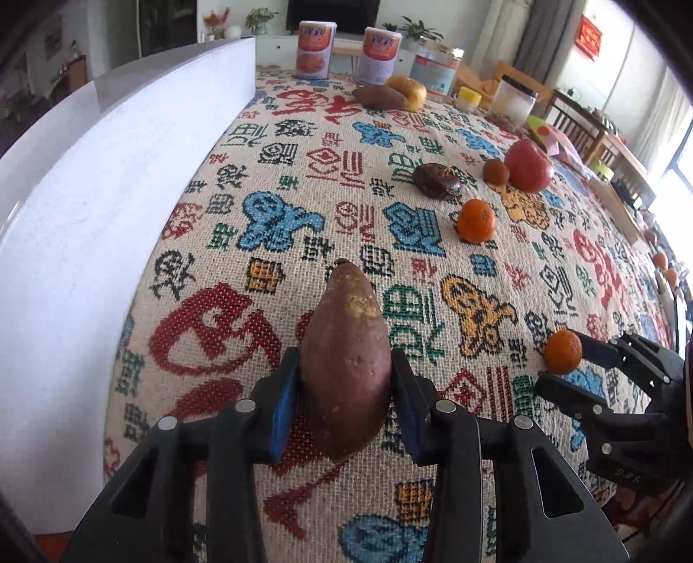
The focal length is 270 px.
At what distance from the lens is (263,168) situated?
0.201m

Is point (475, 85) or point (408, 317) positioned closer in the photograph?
point (408, 317)

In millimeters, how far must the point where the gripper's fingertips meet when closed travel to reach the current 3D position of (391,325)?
33

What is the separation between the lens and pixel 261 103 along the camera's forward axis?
0.281m

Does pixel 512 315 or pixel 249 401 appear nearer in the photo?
pixel 249 401

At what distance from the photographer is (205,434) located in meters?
0.065

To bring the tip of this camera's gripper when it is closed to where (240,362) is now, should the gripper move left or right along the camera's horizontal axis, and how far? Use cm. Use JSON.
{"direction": "left", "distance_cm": 5.0}

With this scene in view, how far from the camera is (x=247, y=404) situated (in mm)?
76

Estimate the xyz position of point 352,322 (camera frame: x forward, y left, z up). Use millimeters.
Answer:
(102, -4, -14)

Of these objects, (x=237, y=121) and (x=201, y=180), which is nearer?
(x=201, y=180)

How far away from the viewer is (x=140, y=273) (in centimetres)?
13.3

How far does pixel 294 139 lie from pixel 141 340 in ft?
0.722

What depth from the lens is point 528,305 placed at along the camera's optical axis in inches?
6.43

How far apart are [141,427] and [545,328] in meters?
0.263

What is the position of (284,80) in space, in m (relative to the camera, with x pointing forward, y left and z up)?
(0.350, 0.100, 0.353)

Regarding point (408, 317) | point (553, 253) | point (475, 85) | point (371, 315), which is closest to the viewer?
point (371, 315)

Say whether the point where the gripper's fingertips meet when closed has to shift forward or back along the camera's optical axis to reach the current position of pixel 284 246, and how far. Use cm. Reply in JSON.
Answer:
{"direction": "forward", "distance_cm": 3.1}

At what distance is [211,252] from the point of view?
0.495 ft

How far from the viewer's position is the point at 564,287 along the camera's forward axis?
0.601 feet

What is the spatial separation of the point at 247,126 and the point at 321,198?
152 mm

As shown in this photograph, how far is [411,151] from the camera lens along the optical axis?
252 mm

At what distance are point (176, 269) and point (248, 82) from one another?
278 millimetres

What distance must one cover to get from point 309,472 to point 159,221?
0.581 feet

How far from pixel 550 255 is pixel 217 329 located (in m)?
0.284

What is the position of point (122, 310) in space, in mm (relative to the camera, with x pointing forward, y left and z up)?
(116, 128, -14)

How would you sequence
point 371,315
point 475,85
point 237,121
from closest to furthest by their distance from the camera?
1. point 371,315
2. point 237,121
3. point 475,85

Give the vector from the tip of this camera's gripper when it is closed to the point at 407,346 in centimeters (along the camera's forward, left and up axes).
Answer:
(0.7, -3.5, 0.3)
